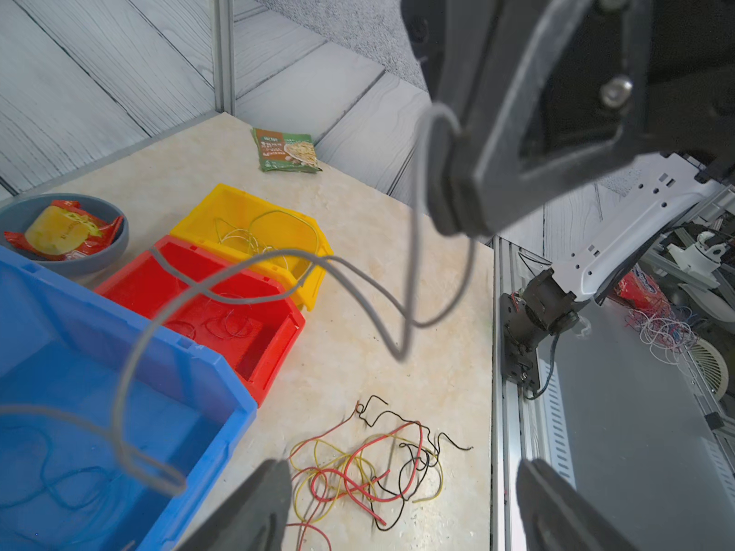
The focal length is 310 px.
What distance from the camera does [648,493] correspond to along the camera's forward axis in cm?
41.7

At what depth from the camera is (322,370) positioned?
40.7 cm

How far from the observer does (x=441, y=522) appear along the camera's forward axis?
328 millimetres

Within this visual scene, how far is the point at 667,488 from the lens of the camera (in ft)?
1.413

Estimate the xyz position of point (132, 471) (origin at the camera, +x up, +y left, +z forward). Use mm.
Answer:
(-164, 207, 286)

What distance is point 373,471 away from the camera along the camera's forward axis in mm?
345

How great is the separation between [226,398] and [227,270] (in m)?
0.144

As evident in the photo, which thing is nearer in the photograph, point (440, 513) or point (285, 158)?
point (440, 513)

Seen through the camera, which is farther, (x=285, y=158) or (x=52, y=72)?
(x=285, y=158)

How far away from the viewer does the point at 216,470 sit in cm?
28.1

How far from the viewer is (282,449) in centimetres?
33.6

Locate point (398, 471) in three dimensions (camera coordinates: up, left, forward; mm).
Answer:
(-217, -37, 351)

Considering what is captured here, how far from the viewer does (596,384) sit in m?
0.535

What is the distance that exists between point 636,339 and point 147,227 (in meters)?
0.990

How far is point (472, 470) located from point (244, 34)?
87.3 centimetres

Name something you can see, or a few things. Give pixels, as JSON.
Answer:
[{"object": "thin greyish wire strand", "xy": [230, 282]}]

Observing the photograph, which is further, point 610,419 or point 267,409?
point 610,419

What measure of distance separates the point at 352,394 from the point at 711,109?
1.271 feet
